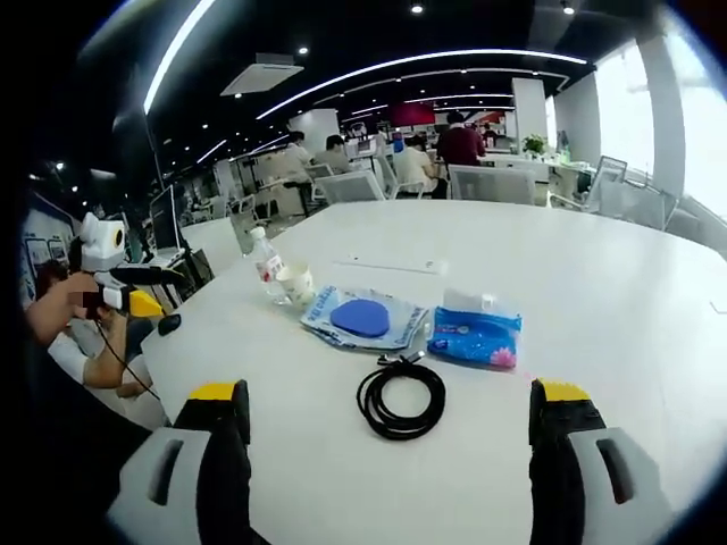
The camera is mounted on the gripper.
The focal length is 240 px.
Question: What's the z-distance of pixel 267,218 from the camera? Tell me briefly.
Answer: About 419.6 centimeters.

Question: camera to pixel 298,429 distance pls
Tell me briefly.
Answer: Around 26.0 centimeters.

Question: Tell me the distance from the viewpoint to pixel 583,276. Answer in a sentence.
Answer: I'd estimate 42.1 centimeters.

